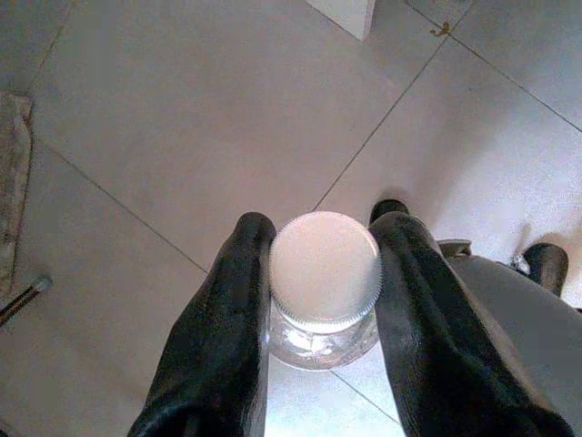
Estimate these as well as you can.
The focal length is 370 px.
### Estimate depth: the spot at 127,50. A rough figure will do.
68 centimeters

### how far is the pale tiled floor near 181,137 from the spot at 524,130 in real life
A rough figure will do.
59 centimeters

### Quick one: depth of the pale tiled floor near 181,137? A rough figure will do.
68 centimeters

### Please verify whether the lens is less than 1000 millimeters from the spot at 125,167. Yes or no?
Yes

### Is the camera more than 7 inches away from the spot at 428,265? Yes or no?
No

